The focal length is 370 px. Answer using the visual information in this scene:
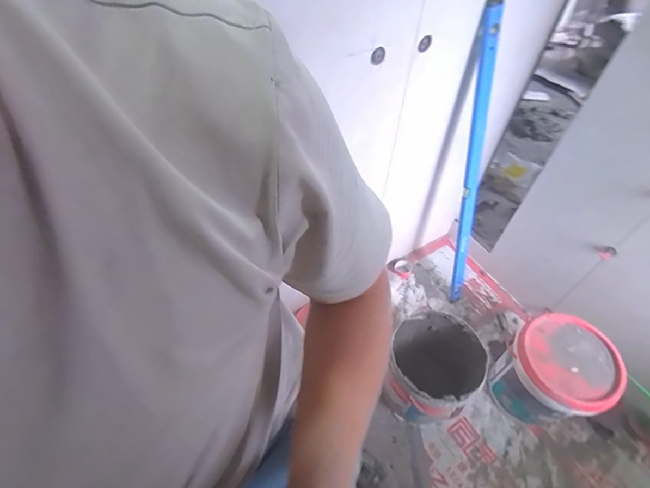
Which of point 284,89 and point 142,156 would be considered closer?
point 142,156

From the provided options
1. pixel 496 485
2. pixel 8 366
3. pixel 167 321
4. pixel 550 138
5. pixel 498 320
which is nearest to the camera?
pixel 8 366

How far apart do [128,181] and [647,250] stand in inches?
60.55

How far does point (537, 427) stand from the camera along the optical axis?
1.374 m

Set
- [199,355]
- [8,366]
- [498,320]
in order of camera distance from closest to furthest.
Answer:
[8,366] → [199,355] → [498,320]

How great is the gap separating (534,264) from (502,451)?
737 millimetres

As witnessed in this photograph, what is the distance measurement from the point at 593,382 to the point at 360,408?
1132 millimetres

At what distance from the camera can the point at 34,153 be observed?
0.135m

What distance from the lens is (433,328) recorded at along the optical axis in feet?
4.405

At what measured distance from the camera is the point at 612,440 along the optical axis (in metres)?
1.308

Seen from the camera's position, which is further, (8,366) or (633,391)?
(633,391)

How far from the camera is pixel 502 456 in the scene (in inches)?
51.17

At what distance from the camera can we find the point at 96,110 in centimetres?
14.7

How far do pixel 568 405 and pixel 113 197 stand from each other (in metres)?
1.318

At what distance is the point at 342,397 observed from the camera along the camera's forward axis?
0.331m

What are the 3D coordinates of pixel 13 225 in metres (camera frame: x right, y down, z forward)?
(-0.118, -0.007, 0.140)

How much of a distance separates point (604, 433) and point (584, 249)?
0.661 meters

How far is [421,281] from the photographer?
1.747 m

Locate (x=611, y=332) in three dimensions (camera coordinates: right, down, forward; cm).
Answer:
(103.5, 32.0, 133.6)

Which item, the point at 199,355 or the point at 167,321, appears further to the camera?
the point at 199,355

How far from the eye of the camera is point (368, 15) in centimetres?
83.8

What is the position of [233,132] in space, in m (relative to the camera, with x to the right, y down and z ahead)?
(-0.043, -0.052, 0.174)

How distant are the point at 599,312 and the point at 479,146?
2.562 ft
